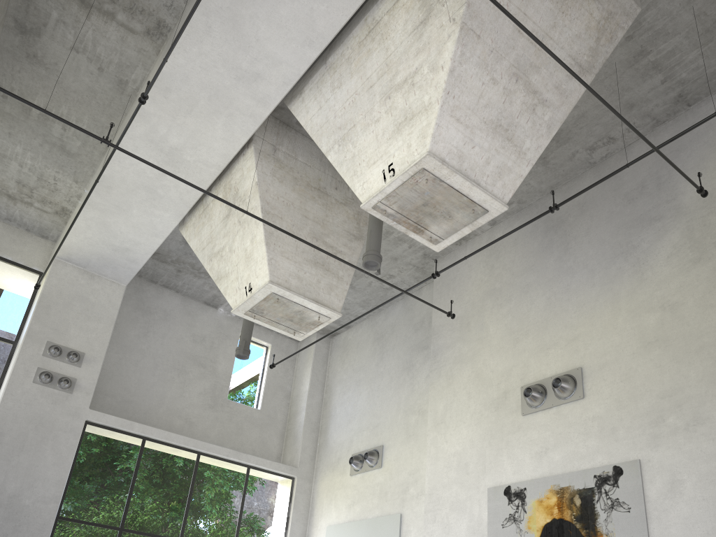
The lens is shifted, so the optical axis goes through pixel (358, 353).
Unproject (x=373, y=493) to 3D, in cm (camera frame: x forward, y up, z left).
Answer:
(1187, -269, -30)

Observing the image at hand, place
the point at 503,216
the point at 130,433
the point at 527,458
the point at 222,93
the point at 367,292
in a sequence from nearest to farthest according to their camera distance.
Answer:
the point at 222,93
the point at 527,458
the point at 503,216
the point at 130,433
the point at 367,292

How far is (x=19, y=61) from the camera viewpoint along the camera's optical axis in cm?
870

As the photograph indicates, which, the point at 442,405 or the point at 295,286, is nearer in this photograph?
the point at 295,286

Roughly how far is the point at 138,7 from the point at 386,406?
7.97 meters

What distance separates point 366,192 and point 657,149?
3.10 m

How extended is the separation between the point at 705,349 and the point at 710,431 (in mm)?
974

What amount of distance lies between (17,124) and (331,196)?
5.20 meters

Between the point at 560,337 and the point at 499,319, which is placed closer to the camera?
the point at 560,337

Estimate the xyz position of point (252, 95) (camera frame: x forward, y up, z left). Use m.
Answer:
(7.92, 3.33, 1.37)

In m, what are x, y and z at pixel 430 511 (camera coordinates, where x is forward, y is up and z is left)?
(9.78, -2.51, -1.15)

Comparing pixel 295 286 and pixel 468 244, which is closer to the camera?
pixel 295 286

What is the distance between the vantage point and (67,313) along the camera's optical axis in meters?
11.6

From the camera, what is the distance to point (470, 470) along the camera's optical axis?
9.39 meters

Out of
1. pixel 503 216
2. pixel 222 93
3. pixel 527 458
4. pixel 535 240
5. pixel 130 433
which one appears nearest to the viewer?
pixel 222 93

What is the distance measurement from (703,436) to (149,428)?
9.38 meters

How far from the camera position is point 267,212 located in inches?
335

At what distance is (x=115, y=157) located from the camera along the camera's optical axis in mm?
9182

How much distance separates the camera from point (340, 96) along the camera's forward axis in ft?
23.8

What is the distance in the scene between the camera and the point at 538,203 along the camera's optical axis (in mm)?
10199

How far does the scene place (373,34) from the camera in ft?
22.4

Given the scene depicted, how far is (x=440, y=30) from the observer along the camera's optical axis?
599cm

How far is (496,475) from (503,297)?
9.71 feet
